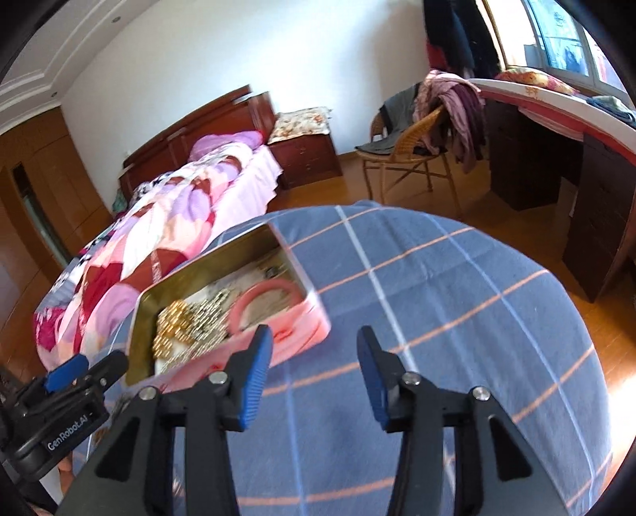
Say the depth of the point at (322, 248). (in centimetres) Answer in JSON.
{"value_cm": 27.6}
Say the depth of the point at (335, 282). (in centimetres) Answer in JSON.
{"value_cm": 23.5}
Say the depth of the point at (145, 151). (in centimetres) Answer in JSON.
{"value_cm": 198.0}
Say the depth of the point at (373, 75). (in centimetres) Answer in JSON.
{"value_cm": 164.6}
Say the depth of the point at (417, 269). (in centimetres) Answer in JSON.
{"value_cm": 20.7}
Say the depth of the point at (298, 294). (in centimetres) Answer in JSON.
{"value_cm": 23.1}
